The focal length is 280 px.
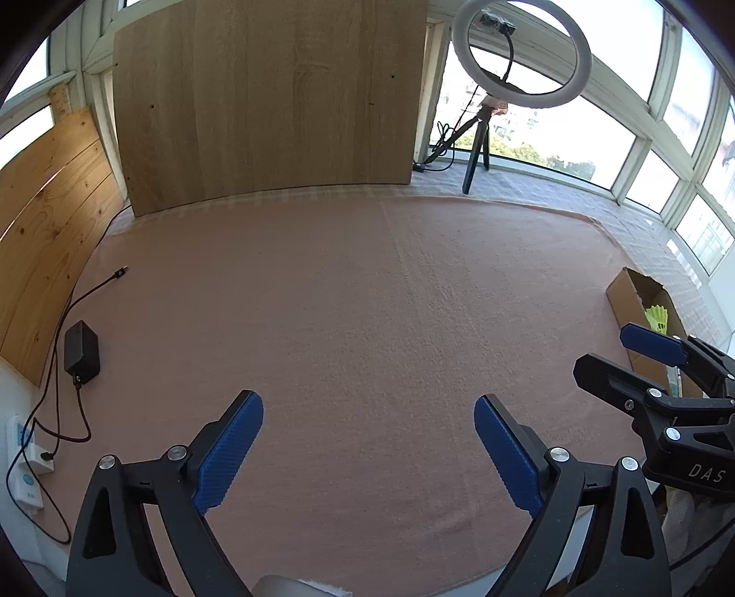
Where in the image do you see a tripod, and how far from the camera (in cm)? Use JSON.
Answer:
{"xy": [484, 116], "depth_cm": 43.5}

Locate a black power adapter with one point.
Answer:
[81, 352]

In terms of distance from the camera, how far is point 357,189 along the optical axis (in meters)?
0.46

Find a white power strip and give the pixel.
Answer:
[29,492]

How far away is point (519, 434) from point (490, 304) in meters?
0.28

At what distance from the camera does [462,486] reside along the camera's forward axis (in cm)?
20.7

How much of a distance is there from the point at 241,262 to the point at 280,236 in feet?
0.23

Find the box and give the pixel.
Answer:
[630,294]

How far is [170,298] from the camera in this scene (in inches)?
11.57

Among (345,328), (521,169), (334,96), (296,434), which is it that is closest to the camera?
(296,434)

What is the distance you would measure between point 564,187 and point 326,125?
0.74 meters

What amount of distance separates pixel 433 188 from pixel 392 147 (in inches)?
4.52

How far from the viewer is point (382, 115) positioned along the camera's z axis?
39.3 cm

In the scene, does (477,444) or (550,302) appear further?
(550,302)

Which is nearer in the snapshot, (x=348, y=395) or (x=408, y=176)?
(x=348, y=395)

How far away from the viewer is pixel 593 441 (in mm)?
229

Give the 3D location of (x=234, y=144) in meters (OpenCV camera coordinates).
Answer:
(-0.225, -0.281, 0.373)

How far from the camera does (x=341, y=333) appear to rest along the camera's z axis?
291 millimetres

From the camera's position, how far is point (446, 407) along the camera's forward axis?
9.91 inches

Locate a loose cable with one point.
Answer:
[120, 273]

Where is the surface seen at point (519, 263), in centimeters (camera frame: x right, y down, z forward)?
(23.3, -7.8, 39.0)

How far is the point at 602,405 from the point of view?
25.5 centimetres
